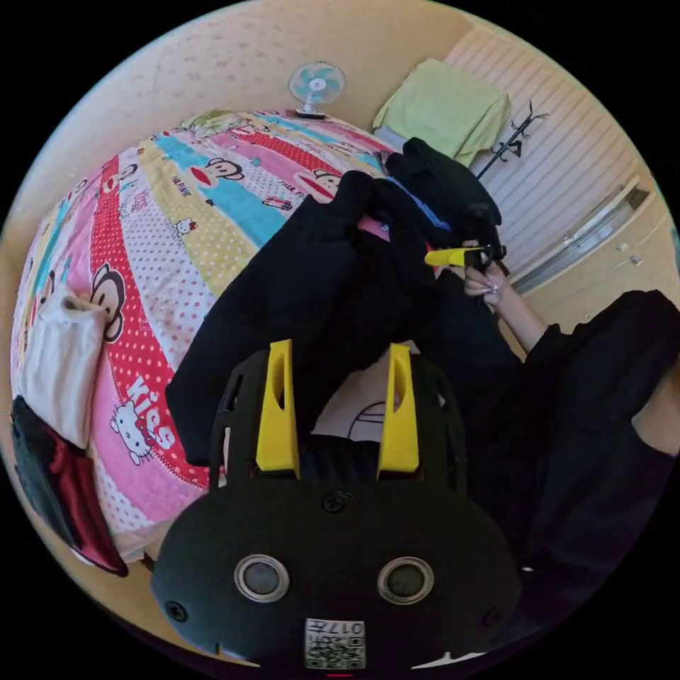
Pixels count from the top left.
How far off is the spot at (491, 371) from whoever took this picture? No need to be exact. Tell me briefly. The depth of the spot at (491, 371) is 17 inches.
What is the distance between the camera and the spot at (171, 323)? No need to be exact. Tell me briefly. The distance from the camera to the spot at (171, 323) is 10 inches.
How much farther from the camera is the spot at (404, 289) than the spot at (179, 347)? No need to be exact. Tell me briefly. The depth of the spot at (404, 289) exceeds that of the spot at (179, 347) by 6 inches.
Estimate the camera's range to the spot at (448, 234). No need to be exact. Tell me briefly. The spot at (448, 234) lies at roughly 20 inches from the camera.
